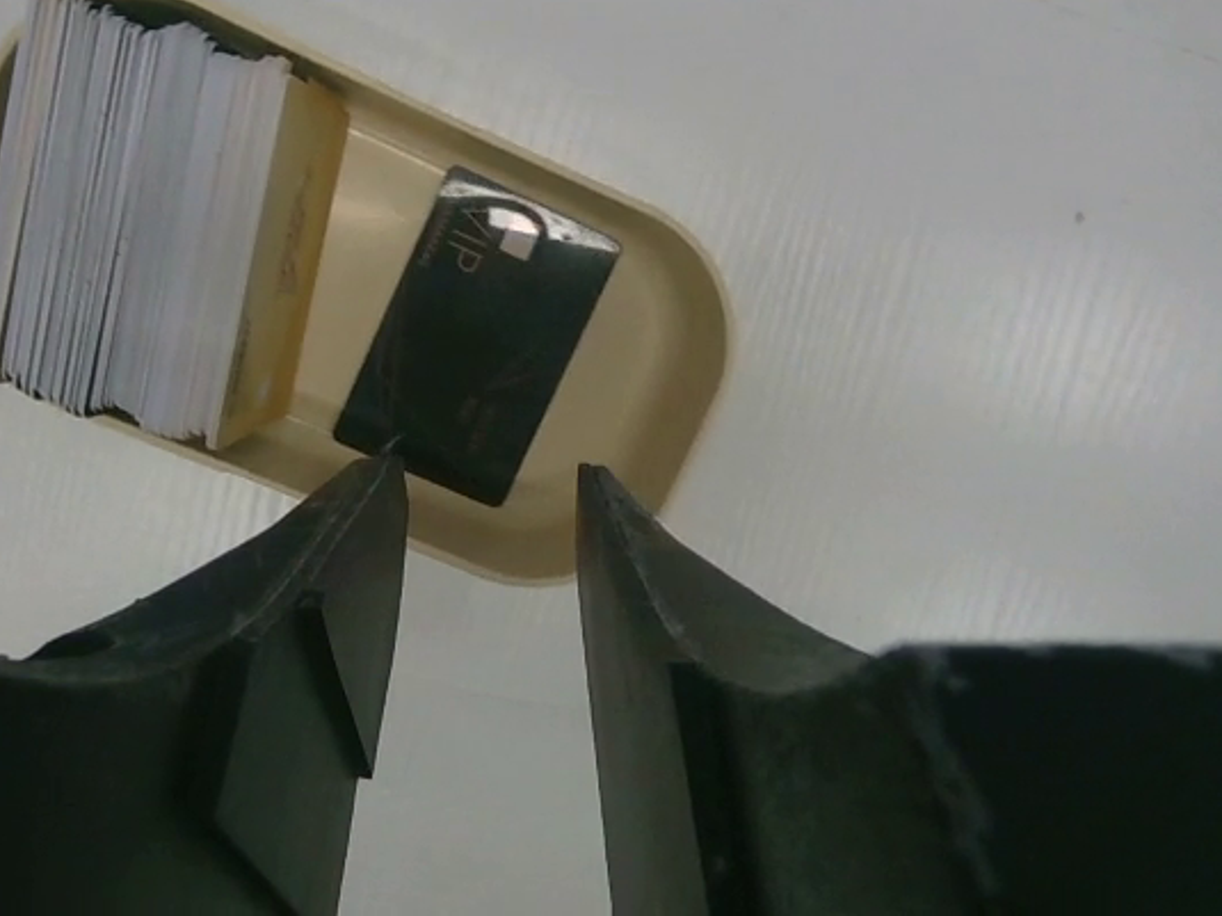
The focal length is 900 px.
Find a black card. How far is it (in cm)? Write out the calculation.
Position in the image: (478, 341)
Opposite edges: (415, 477), (537, 204)
Span in pixels = sqrt((537 - 415)**2 + (477 - 204)**2) = 299 px
True span ~ 8.6 cm
Distance from the camera = focal length * true span / span in pixels = 900 * 8.6 / 299 = 25.9 cm
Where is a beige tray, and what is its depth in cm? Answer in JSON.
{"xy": [686, 359], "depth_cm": 26.1}
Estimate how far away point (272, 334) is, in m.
0.227
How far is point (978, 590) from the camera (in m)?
0.288
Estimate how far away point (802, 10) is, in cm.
25.6
